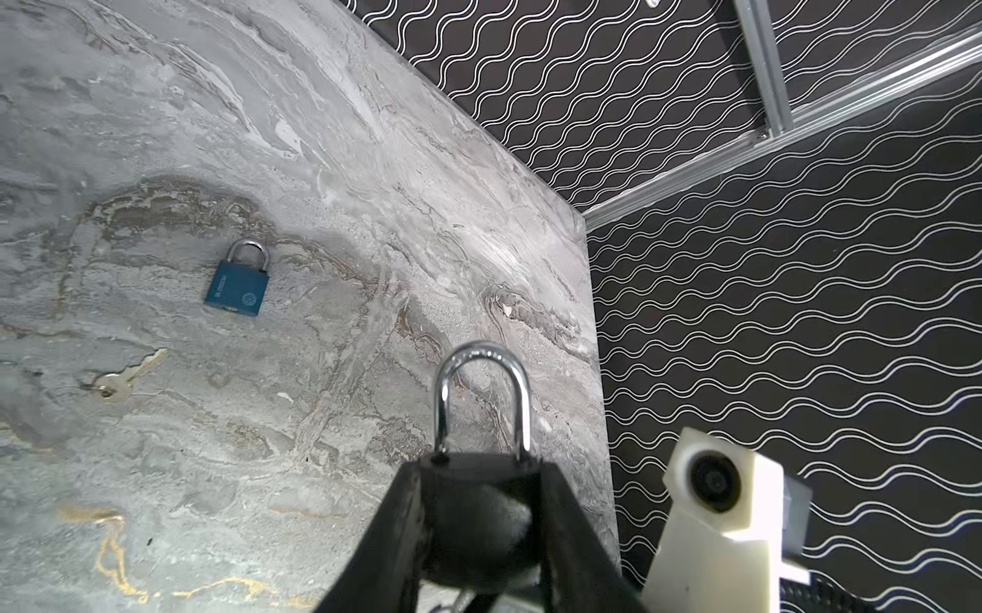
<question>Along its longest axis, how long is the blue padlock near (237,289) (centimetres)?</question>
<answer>6.6 centimetres, roughly.</answer>
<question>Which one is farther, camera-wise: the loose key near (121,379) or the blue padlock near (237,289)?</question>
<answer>The blue padlock.</answer>
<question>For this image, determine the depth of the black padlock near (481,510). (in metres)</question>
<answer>Estimated at 0.078 metres.</answer>
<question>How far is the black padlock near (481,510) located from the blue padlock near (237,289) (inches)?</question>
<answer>About 11.3 inches, straight-line.</answer>
